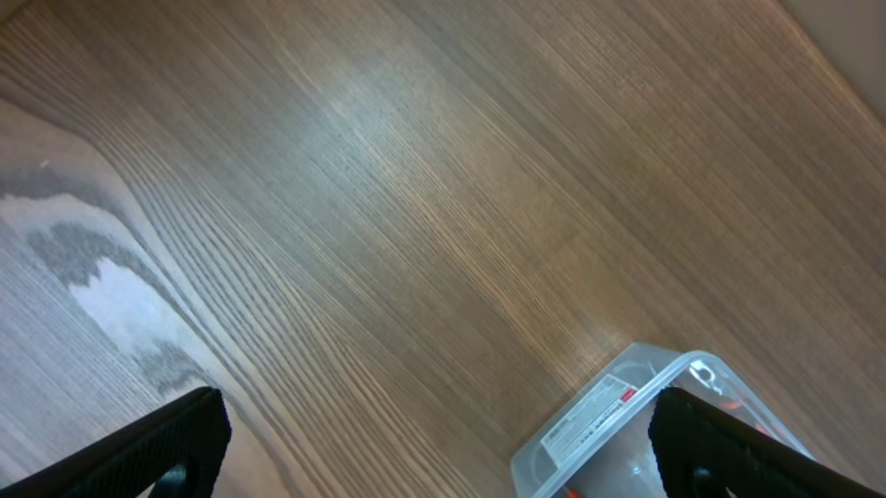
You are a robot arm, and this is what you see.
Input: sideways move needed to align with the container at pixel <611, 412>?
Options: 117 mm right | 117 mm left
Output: 117 mm right
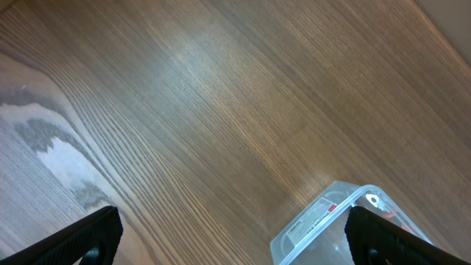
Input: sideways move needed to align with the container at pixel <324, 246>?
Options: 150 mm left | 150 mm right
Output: 150 mm right
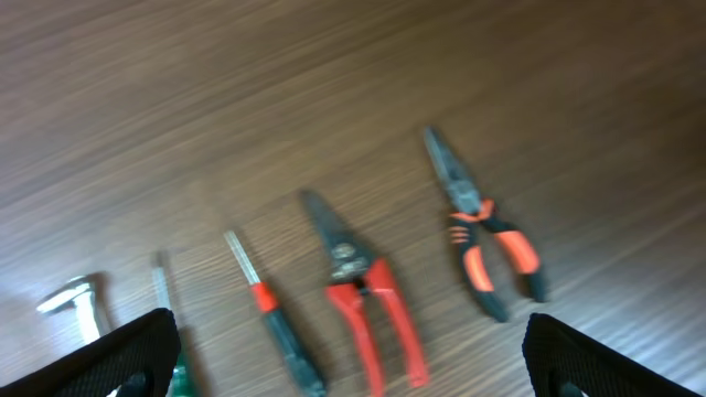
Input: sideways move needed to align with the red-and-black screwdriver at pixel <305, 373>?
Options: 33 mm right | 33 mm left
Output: 33 mm left
